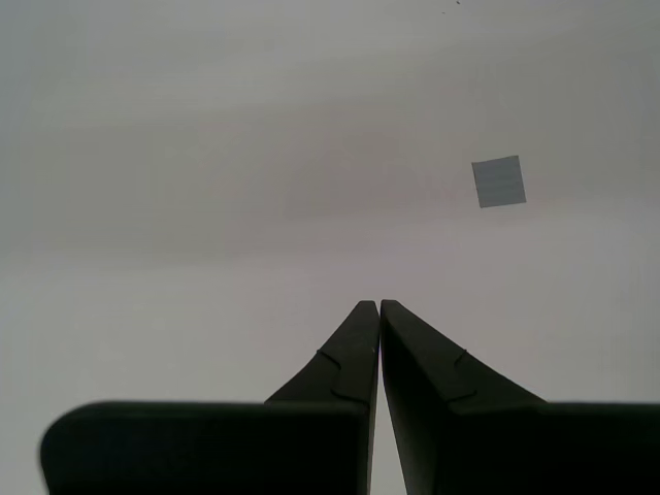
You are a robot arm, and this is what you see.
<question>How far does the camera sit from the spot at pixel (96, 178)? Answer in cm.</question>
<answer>approximately 20.1 cm</answer>
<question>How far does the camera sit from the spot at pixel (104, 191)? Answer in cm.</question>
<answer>approximately 20.1 cm</answer>
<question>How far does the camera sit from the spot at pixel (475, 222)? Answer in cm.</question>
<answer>approximately 19.6 cm</answer>
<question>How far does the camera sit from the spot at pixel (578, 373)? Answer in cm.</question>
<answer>approximately 19.0 cm</answer>
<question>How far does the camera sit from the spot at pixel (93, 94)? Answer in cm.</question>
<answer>approximately 20.5 cm</answer>
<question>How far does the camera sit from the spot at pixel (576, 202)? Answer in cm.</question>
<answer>approximately 19.5 cm</answer>
